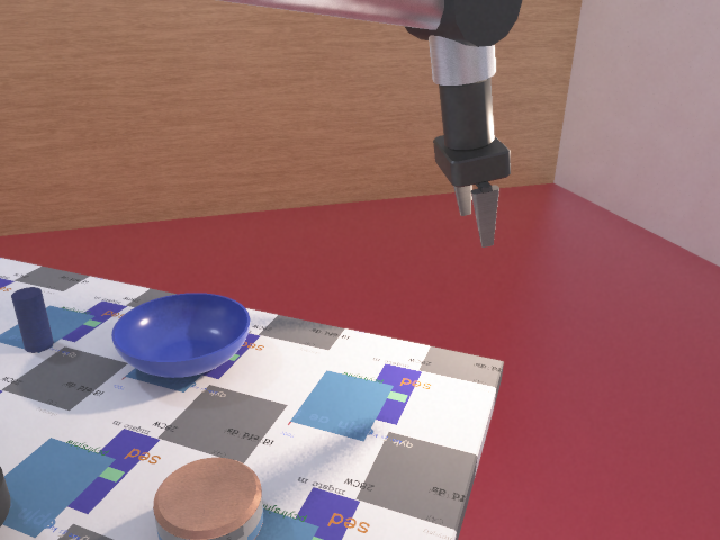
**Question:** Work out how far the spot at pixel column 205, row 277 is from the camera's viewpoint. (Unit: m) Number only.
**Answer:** 2.712

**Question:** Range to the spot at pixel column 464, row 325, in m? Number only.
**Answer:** 2.372

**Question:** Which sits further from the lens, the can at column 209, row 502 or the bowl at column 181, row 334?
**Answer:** bowl

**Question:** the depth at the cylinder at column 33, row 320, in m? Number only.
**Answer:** 0.698

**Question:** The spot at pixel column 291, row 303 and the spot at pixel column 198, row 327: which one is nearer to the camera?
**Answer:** spot at pixel column 198, row 327

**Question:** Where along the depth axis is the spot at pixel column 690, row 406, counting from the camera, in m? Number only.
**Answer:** 1.955

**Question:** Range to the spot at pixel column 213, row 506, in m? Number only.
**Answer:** 0.468

